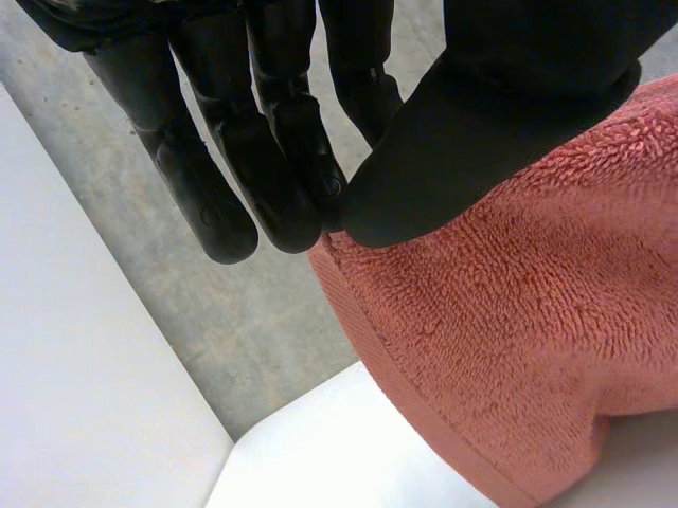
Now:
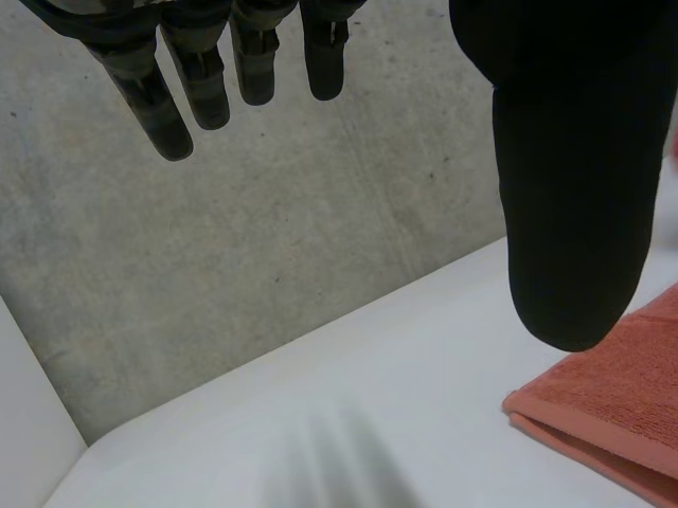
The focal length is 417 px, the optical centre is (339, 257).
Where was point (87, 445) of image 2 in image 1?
[233, 441]
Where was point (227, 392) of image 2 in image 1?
[363, 379]
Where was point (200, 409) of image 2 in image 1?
[339, 398]
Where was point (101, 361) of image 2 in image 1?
[234, 359]
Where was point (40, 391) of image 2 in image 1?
[187, 390]
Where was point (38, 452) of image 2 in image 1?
[195, 447]
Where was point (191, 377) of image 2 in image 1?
[321, 368]
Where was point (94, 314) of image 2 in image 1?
[223, 314]
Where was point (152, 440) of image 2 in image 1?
[297, 432]
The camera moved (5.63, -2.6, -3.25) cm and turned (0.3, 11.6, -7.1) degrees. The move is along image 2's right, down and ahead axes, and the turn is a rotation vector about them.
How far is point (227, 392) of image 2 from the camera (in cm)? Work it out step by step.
Same point in image 1: (363, 379)
Lens distortion: small
Corrected for the turn = (363, 379) rotated by (-0.3, -11.6, 7.1) degrees = (263, 380)
Parallax in x = 263 - 227 = 36 px
Pixels from centre = 263 - 339 = -76 px
Depth = (focal length × move right - pixels from centre × move ahead) / parallax = (417 × 5.63 - (-76) × (-3.25)) / 36 = (2347.71 - 247) / 36 = 2100.71 / 36 = 58.4 cm
